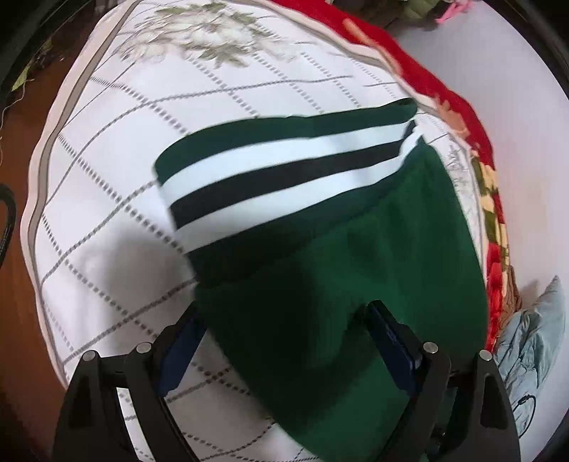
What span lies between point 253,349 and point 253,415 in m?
0.06

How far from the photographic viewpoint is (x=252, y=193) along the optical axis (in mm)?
115

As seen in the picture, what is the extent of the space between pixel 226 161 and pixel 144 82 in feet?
0.34

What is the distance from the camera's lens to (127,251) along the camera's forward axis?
0.09m

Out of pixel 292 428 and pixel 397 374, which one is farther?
pixel 292 428

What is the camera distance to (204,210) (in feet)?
0.35

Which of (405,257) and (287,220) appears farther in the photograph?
(405,257)

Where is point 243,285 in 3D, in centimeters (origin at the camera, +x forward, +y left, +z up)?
(10.6, 2.1, -2.2)

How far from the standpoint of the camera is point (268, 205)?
0.12 meters

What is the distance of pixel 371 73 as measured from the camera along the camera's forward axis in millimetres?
231

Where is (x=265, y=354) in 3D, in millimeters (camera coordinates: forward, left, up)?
(104, 11, -60)

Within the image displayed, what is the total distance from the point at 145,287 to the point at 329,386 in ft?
0.39

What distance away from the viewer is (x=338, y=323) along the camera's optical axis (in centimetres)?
11.2

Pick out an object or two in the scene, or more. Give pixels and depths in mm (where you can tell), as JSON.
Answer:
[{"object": "white quilted bedspread", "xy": [106, 213], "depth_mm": 89}, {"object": "pale blue cloth", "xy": [533, 327]}, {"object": "red floral blanket", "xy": [476, 150]}, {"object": "dark green knit garment", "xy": [341, 270], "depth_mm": 122}, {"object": "white-and-black striped band", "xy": [285, 178]}]

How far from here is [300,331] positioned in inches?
4.17

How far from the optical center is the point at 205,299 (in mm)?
100

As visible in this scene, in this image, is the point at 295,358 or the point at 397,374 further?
the point at 295,358
